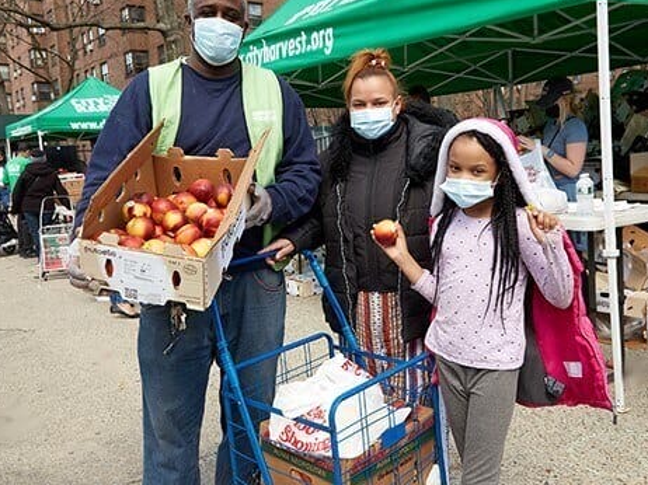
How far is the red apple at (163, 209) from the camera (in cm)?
192.0
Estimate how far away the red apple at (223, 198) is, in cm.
193.3
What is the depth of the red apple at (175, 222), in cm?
186.4
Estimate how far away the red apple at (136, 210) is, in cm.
192.2
